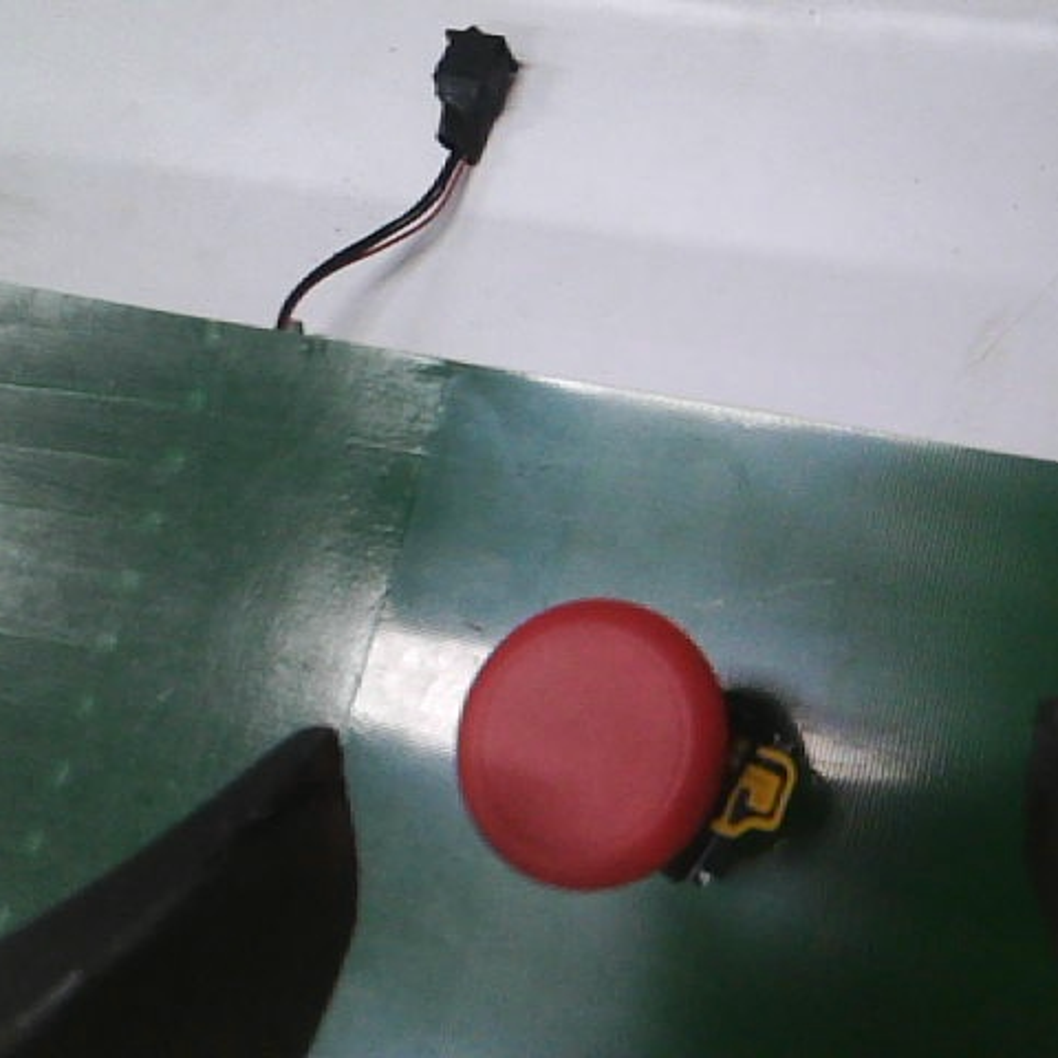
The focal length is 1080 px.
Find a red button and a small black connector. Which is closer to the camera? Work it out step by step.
Red button: at (594, 732), depth ≈ 13.8 cm
Small black connector: at (477, 67), depth ≈ 34.1 cm
Comparison: 13.8 < 34.1
Closer: red button
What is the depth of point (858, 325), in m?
0.31
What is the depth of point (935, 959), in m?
0.20
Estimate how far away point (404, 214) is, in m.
0.33
